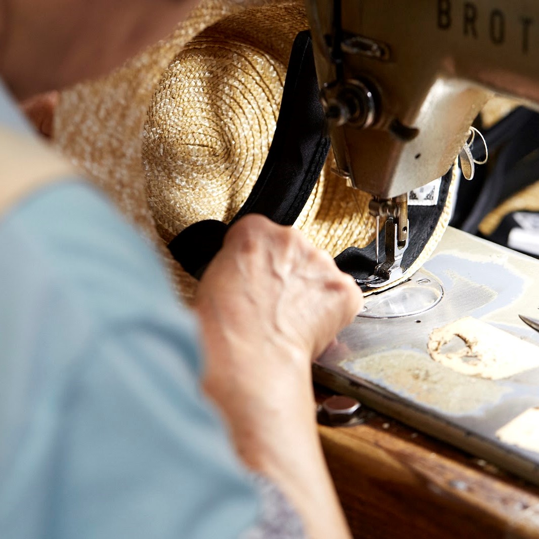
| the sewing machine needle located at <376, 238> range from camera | 60.1cm |
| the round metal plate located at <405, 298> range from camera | 59.3cm |
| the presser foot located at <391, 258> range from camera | 60.2cm |
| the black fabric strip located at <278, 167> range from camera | 67.7cm |
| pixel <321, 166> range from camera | 67.2cm |
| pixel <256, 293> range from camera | 48.0cm |
